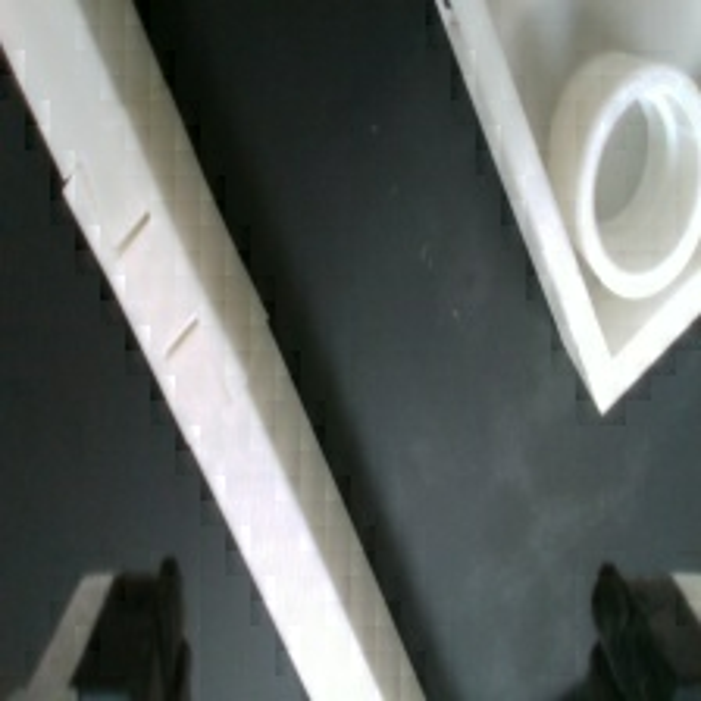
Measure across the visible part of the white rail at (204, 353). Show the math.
Actual span ≈ 3.4 cm
Opposite edges: (154, 375), (266, 327)
Span in the image = √((266 − 154)² + (375 − 327)²) = 122 px
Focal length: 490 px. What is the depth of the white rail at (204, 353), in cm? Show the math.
Depth = focal length × actual span ÷ span in the image = 490 × 3.4 ÷ 122 = 13.7 cm
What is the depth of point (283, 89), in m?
0.149
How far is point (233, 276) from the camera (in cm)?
15.0
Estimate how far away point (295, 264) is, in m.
0.160
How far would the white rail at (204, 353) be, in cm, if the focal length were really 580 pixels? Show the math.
Depth = focal length × actual span ÷ span in the image = 580 × 3.4 ÷ 122 = 16.2 cm
